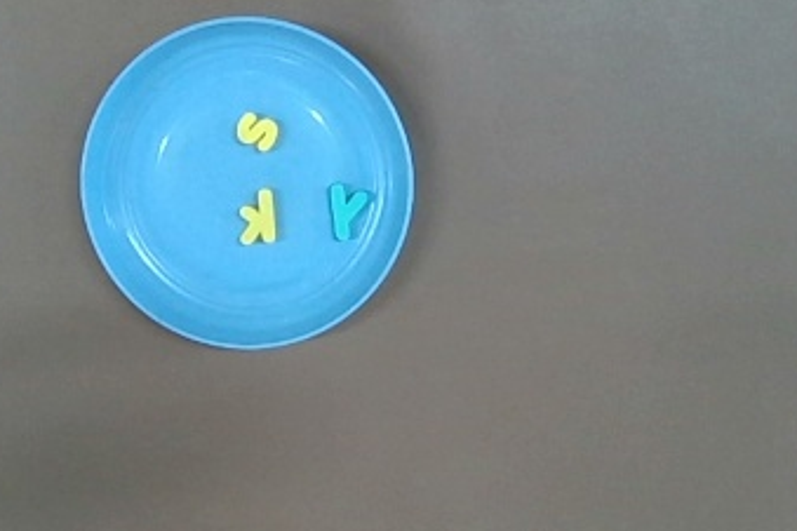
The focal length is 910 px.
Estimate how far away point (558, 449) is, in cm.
57.6
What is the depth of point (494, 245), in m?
0.564
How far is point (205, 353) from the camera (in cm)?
57.8
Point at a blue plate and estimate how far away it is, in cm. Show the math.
Location: (243, 113)
Endpoints: (129, 65), (363, 300)
Size in pixels = sqrt((363 - 129)**2 + (300 - 65)**2) = 332 px
True size ~ 19.8 cm
Distance from the camera = focal length * true size / size in pixels = 910 * 19.8 / 332 = 54.3 cm
